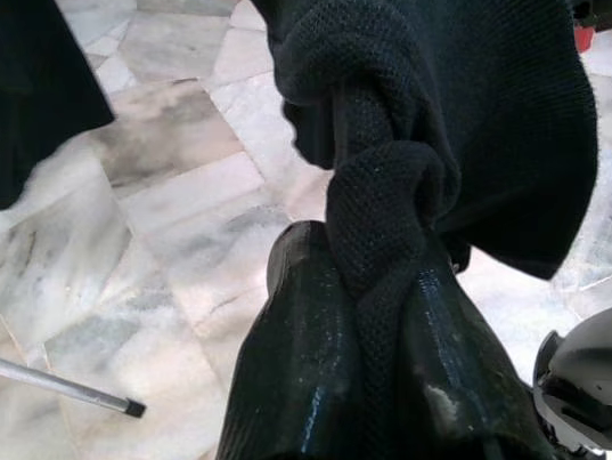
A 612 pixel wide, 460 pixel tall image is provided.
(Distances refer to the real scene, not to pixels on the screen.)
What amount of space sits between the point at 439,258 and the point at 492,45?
0.063 meters

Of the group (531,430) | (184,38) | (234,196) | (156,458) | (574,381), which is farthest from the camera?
(184,38)

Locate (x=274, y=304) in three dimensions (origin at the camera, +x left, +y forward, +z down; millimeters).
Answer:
(4, 67, 11)

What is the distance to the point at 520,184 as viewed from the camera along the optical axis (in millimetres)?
125

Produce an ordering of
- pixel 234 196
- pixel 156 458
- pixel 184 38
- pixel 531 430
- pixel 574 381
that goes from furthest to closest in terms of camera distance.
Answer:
pixel 184 38
pixel 234 196
pixel 156 458
pixel 574 381
pixel 531 430

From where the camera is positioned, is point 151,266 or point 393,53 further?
point 151,266

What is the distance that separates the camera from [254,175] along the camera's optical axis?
1030mm

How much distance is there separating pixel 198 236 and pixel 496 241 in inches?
34.69

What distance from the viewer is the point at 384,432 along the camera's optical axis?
6.1cm

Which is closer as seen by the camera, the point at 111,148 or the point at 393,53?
the point at 393,53

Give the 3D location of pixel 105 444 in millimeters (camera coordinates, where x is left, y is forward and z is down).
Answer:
(349, 831, 373)

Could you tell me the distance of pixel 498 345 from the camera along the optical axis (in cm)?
6.1

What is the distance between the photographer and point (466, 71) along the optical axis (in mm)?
107

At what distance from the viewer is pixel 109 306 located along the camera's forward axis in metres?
0.944

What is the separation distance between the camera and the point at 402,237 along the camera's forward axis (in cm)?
6.5

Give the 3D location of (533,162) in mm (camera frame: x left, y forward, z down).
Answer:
(-61, 120, -18)

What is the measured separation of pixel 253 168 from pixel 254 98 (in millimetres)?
208

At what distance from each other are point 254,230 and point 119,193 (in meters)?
0.345

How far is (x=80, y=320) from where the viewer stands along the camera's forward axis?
0.941 m

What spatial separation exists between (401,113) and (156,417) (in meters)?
0.885

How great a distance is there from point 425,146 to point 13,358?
107.5cm

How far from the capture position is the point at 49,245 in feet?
3.391
